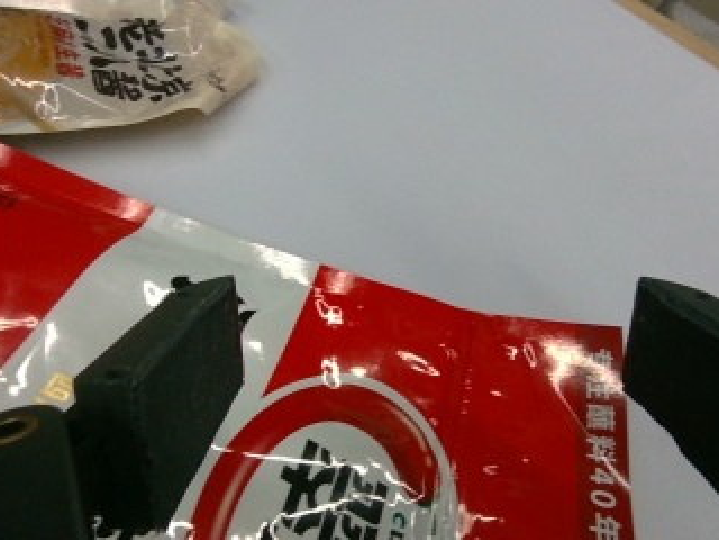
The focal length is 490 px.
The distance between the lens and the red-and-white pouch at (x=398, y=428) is 5.4in.
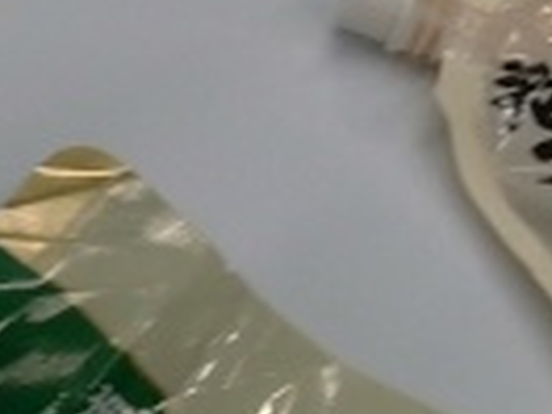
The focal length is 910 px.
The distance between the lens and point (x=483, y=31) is 8.9in.
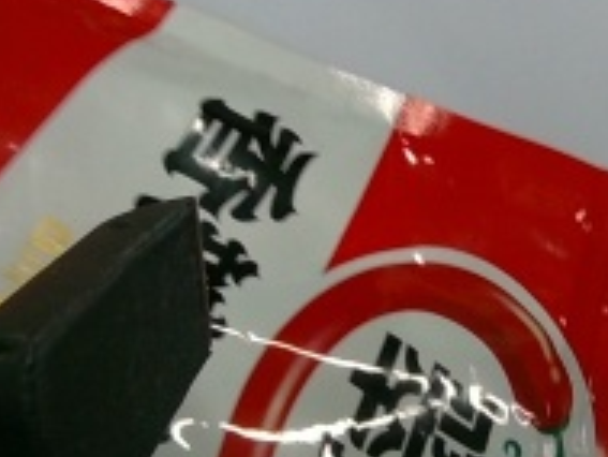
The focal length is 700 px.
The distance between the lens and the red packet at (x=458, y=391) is 5.0in.
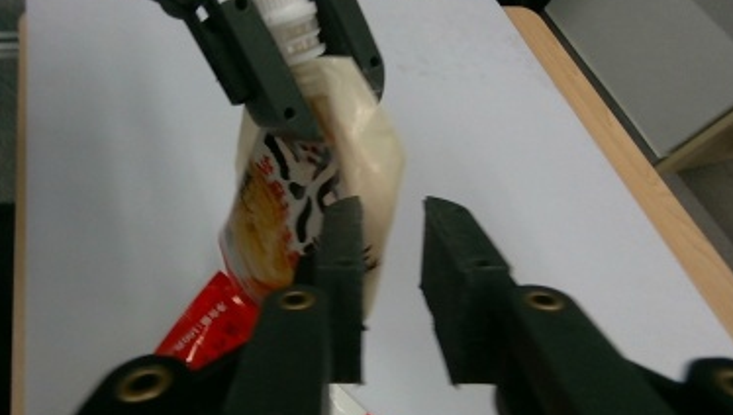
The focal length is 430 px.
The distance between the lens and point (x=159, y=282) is 10.4in.
